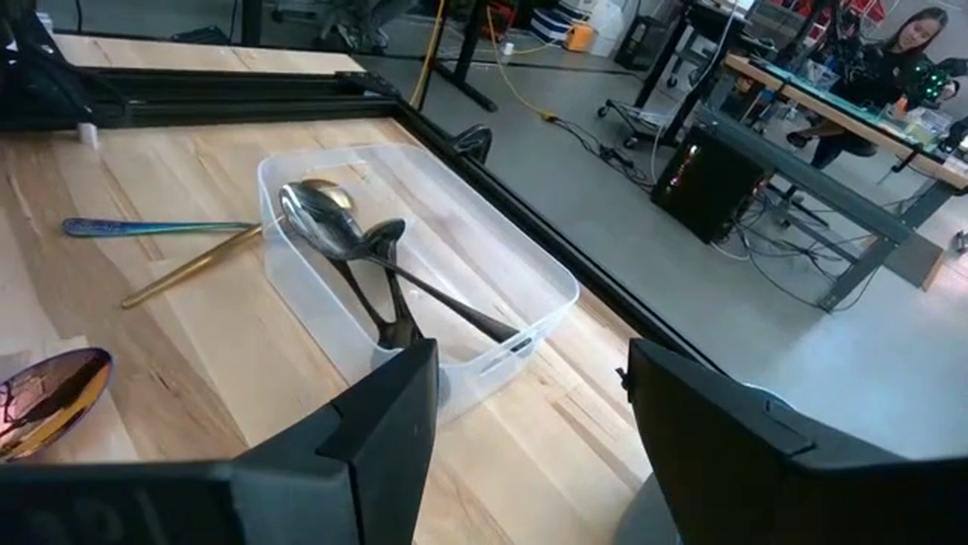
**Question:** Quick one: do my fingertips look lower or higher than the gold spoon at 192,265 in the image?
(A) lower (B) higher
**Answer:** (A)

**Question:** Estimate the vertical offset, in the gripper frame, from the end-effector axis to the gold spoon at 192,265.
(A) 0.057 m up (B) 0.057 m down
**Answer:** (B)

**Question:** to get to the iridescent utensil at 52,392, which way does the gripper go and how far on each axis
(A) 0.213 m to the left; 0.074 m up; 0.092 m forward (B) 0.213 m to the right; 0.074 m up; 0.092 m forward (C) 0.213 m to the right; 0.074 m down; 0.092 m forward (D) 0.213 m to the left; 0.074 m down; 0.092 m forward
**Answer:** (D)

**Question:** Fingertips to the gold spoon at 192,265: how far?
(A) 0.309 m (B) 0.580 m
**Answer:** (A)

